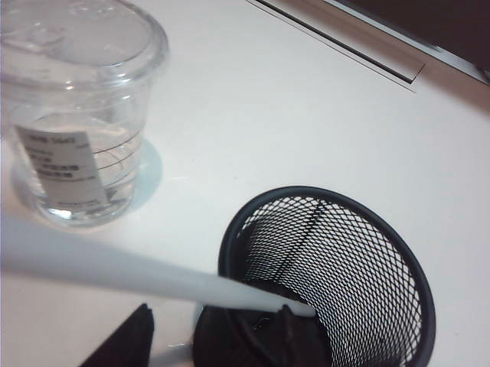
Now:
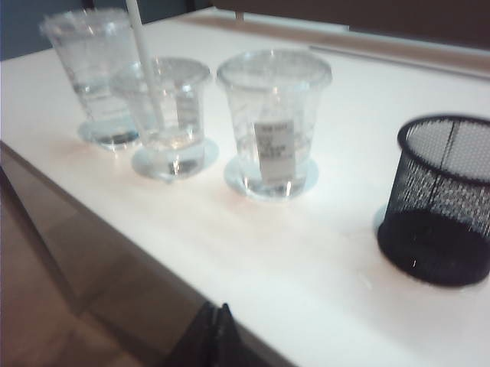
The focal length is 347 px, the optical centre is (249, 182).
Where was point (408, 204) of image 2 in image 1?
hidden
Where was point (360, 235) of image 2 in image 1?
[178, 301]
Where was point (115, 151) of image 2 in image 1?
out of view
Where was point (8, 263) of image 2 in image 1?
out of view
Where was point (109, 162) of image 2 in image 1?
out of view
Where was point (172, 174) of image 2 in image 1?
out of view
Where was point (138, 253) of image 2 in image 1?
out of view
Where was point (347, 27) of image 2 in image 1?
out of view
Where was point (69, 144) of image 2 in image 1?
out of view
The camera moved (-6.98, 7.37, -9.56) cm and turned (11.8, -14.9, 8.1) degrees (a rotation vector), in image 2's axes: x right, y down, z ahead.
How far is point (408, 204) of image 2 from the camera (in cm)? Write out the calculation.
Same point in image 1: hidden, so can't triangulate
Depth ≈ 24.7 cm
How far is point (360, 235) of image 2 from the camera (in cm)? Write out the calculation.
Same point in image 1: (178, 301)
Lens distortion: small
With the camera's turn undone = (178, 301) rotated by (-11.8, 14.9, -8.1) degrees = (291, 389)
Disparity in y = 389 − 235 = 154 px
Pixels from centre = 389 − 182 = 207 px
Depth = (focal length × move down − pixels from centre × move ahead) / disparity = (347 × 7.37 − 207 × (-9.56)) / 154 = (2557.39 − (-1978.92)) / 154 = 4536.31 / 154 = 29.5 cm
